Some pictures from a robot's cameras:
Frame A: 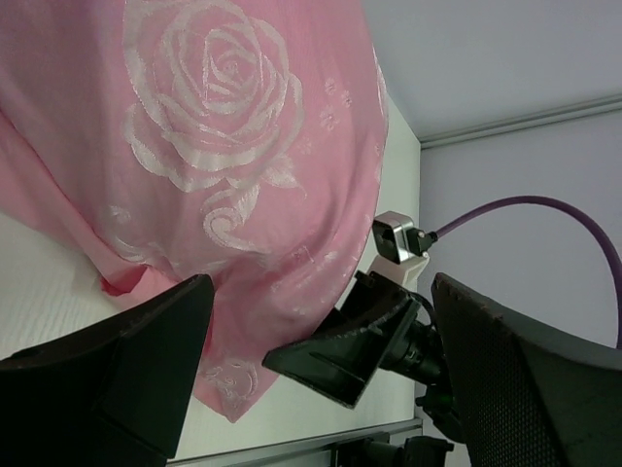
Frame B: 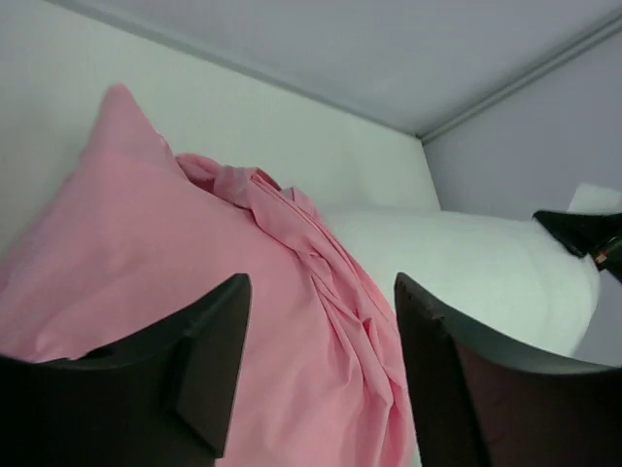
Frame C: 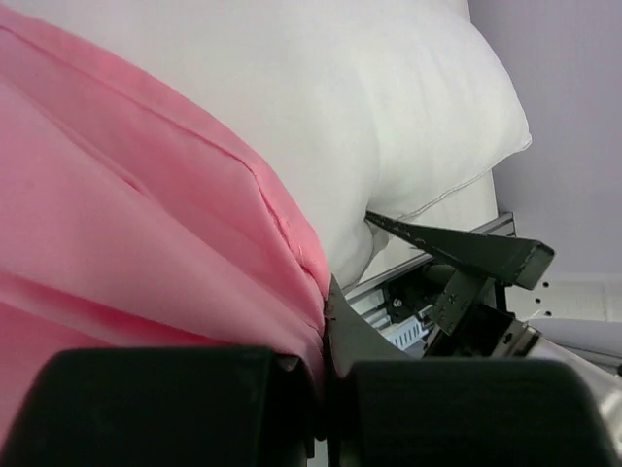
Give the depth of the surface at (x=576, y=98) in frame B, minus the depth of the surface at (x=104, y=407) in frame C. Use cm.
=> 73.0 cm
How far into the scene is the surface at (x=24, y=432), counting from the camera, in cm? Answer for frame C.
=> About 3.1 cm
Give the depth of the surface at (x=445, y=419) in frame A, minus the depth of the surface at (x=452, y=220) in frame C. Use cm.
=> -30.9 cm
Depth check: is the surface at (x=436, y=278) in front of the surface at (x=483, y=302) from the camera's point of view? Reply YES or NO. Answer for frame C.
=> NO
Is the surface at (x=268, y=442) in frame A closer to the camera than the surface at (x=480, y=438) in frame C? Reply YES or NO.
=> NO
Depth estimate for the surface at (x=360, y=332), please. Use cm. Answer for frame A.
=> About 28.1 cm
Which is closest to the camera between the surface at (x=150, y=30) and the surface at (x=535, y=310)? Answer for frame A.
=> The surface at (x=150, y=30)
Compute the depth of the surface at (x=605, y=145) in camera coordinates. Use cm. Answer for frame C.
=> About 64.8 cm
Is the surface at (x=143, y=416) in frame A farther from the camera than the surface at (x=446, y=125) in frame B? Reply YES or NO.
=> NO
